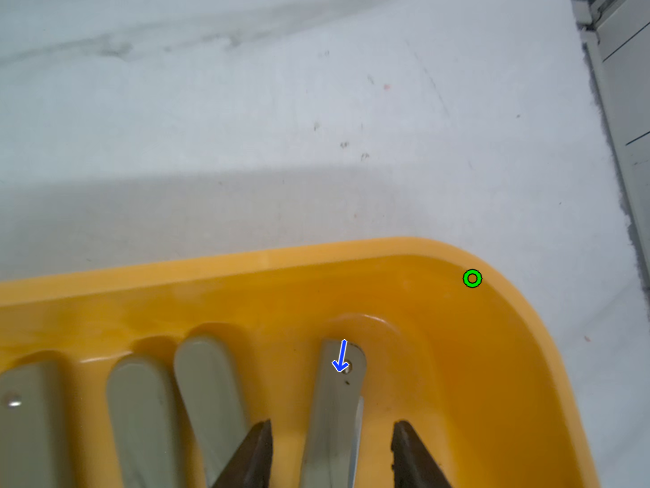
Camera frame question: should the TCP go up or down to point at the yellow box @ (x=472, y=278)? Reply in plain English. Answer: In image space, the end effector points at the yellow box @ (x=472, y=278) after moving up.
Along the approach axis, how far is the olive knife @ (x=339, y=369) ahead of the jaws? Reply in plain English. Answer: For the fingertips to be even with the olive knife @ (x=339, y=369), the arm must advance 3.5 cm.
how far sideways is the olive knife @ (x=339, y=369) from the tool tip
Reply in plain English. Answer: The arm's lateral step to align the jaws with the olive knife @ (x=339, y=369) is 0.2 cm to the right.
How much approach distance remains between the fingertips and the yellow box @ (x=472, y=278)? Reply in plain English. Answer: Ignoring sideways offset, the yellow box @ (x=472, y=278) is ahead of the fingertips along the approach axis by 2.2 cm.
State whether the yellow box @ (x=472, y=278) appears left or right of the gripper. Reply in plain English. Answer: To bring the tool in line with the yellow box @ (x=472, y=278), nudge it right.
